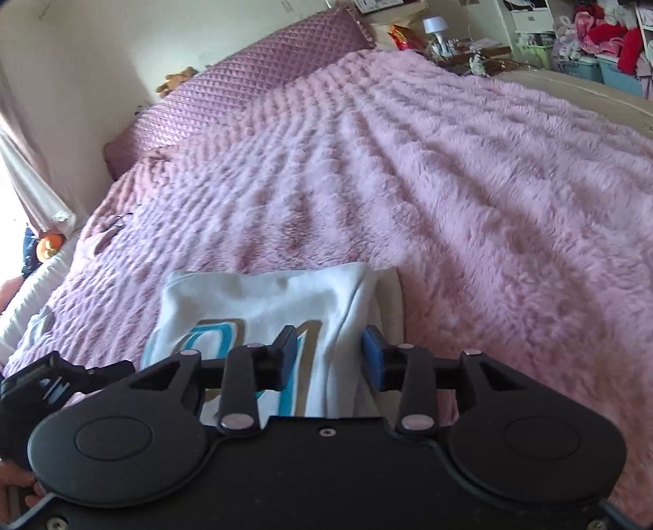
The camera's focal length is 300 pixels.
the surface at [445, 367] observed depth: 8.5 cm
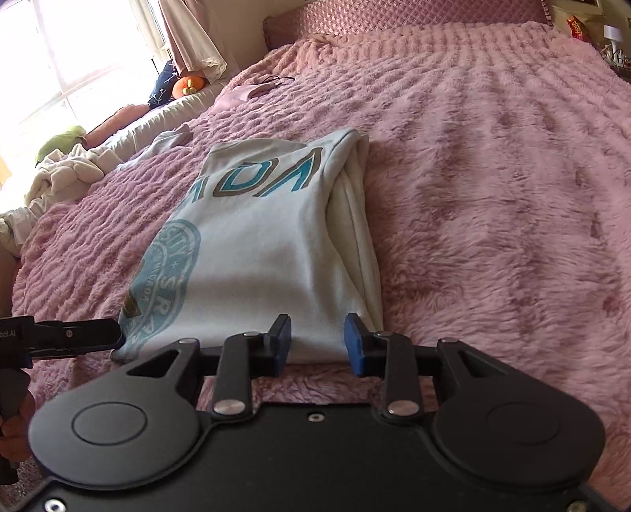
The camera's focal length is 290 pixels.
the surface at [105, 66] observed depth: 130.0 cm
